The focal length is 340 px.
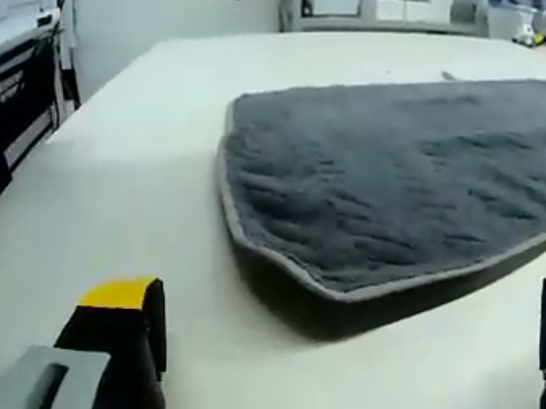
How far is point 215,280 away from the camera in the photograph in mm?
173

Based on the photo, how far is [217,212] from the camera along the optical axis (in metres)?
0.22

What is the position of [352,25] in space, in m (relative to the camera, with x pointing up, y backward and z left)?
(1.212, -2.052, -0.513)

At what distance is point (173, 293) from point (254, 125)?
0.641 feet

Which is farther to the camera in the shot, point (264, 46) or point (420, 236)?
point (264, 46)

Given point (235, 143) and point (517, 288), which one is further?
point (235, 143)

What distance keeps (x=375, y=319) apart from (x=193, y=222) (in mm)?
123

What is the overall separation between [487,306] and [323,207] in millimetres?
110

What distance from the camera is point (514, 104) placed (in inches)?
13.99

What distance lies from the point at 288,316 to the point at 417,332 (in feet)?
0.19

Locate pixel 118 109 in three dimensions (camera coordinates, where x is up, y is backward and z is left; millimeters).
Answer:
(112, -409, 209)

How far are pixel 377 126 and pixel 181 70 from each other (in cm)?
41.9

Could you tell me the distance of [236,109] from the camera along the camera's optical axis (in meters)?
0.36

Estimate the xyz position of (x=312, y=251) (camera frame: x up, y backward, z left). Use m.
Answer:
(-0.025, -0.179, -0.020)

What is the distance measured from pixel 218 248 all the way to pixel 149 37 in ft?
8.60

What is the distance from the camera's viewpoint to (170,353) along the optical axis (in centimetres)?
13.7

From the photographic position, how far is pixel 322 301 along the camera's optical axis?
0.16 meters

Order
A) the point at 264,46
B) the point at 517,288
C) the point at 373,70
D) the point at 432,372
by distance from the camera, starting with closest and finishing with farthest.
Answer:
1. the point at 432,372
2. the point at 517,288
3. the point at 373,70
4. the point at 264,46

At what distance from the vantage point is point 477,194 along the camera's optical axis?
0.667 feet

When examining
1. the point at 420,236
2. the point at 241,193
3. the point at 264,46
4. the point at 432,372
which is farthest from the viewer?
the point at 264,46

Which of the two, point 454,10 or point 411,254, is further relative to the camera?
point 454,10

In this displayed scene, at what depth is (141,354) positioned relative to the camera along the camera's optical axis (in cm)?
8.6

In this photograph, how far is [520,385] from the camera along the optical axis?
0.325ft
